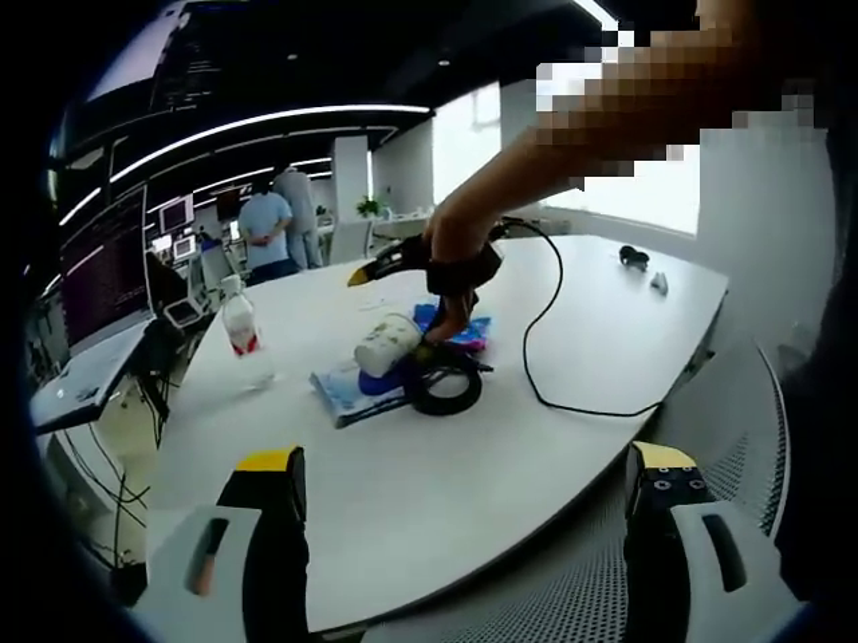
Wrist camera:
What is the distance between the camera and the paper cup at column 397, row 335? roughly 38.2 cm
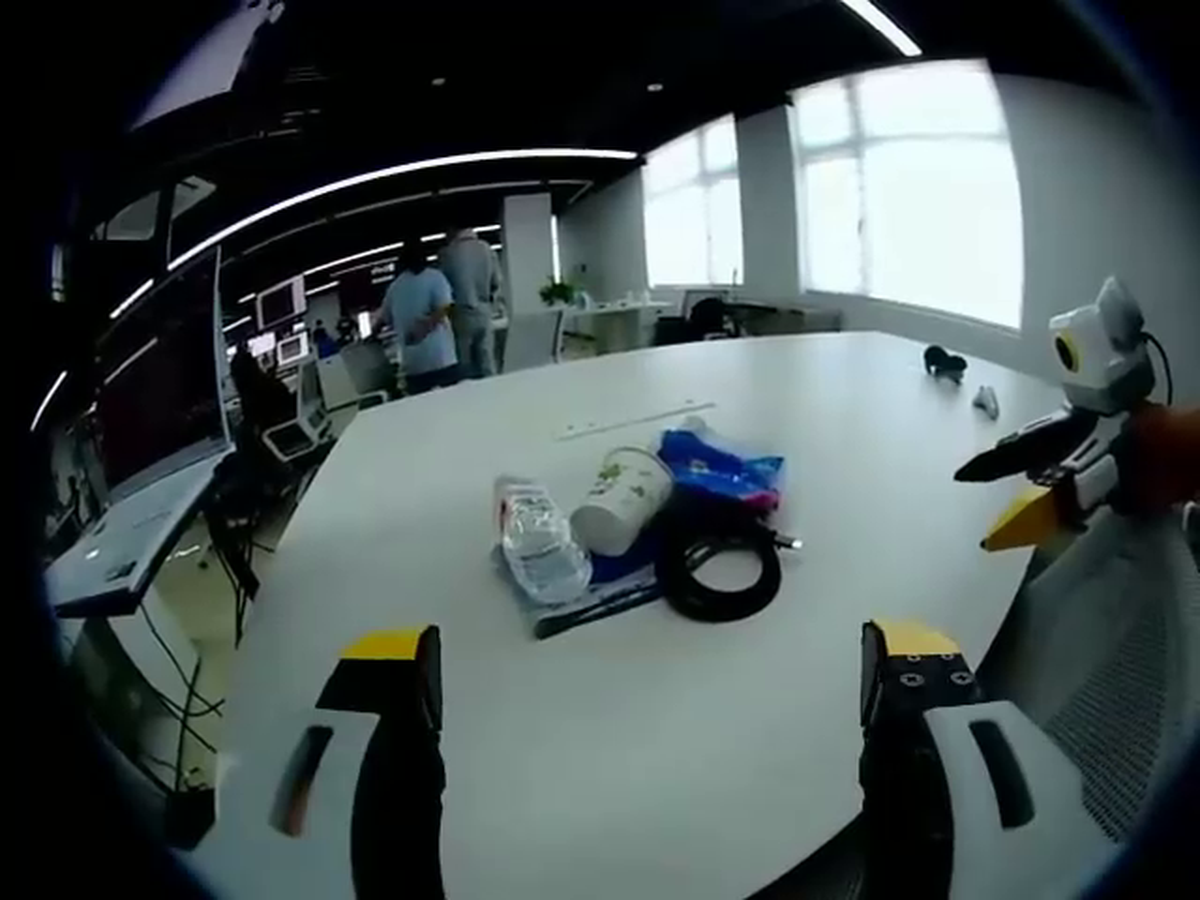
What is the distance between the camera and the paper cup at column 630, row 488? roughly 32.2 cm
